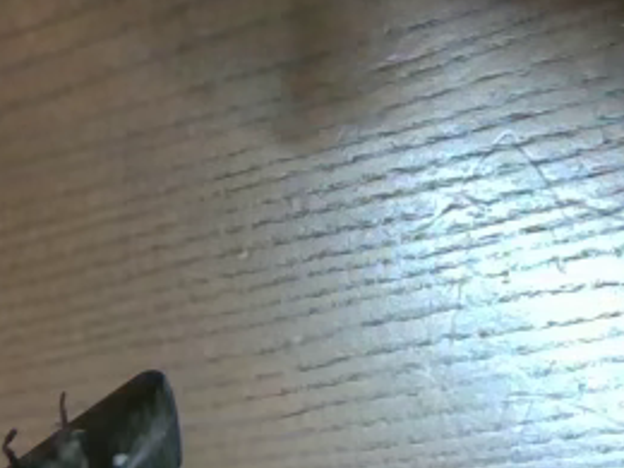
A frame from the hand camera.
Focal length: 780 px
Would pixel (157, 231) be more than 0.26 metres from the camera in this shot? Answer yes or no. no
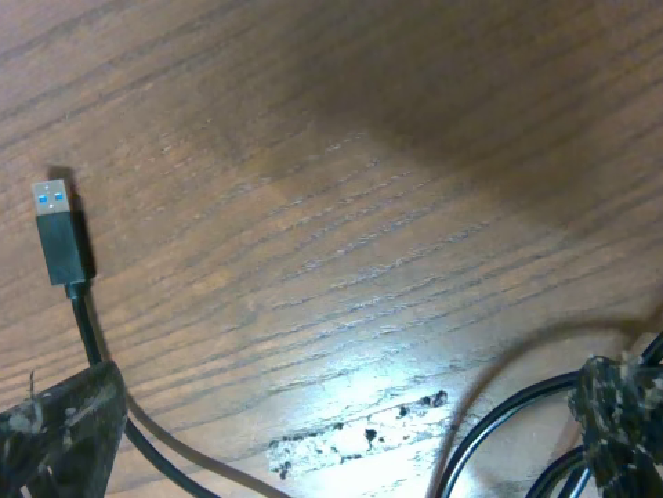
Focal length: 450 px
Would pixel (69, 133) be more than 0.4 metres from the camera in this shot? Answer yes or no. no
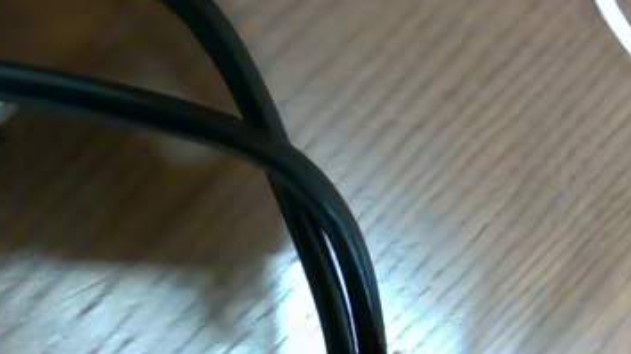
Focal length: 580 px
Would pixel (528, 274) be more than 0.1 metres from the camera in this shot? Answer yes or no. yes
